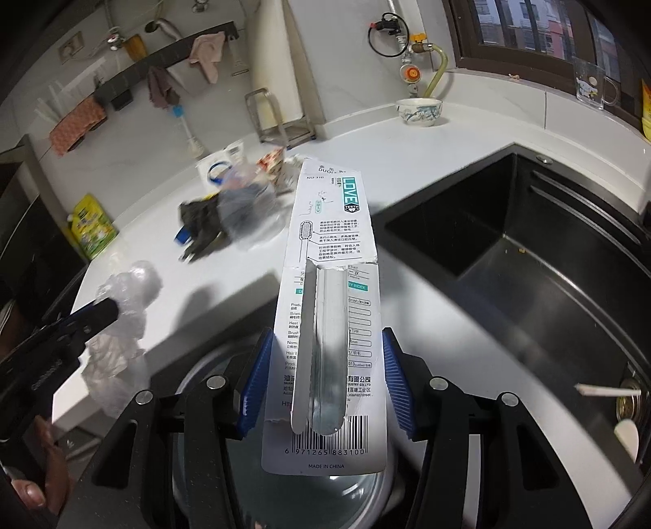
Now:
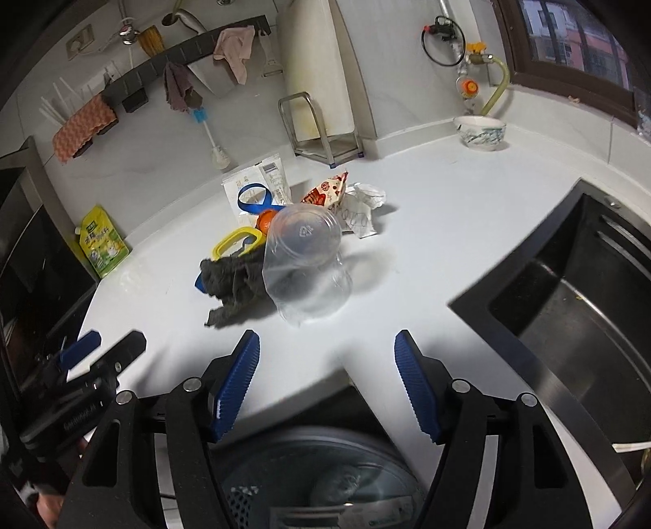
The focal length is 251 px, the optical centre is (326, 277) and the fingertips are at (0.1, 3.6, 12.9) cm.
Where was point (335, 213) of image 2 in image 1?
[277, 177]
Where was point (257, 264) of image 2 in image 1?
[216, 204]
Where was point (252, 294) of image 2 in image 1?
[213, 230]
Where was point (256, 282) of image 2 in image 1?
[214, 217]
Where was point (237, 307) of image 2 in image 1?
[201, 237]
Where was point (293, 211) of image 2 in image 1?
[248, 178]
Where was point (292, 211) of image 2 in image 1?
[247, 178]
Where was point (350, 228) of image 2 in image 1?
[289, 187]
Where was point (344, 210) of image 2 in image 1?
[282, 174]
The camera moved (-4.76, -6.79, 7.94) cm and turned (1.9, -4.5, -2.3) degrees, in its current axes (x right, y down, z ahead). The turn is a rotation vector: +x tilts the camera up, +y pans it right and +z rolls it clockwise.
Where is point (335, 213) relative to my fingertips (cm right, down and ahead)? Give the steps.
In image 1: (277, 177)
Lens distortion: too large to triangulate
Depth by eye ≈ 25.8 cm
Right of the camera ≈ 0.9 cm
Down from the camera ≈ -6.8 cm
From the fingertips = (right, down, depth) − fingertips = (0.9, -6.8, 25.8) − (0.1, 3.6, 12.9) = (0.8, -10.4, 12.9) cm
Between the fingers? no
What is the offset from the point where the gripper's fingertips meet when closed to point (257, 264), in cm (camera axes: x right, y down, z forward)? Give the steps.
In image 1: (216, 204)
Lens distortion: too large to triangulate
Depth by eye ≈ 18.5 cm
Right of the camera = (x − centre x) × depth ÷ focal length = (257 − 326) × 18.5 ÷ 251 = -5.1 cm
Down from the camera = (y − centre y) × depth ÷ focal length = (264 − 277) × 18.5 ÷ 251 = -1.0 cm
From the fingertips = (right, down, depth) − fingertips = (-5.1, -1.0, 18.5) − (0.1, 3.6, 12.9) = (-5.2, -4.6, 5.6) cm
Between the fingers? no
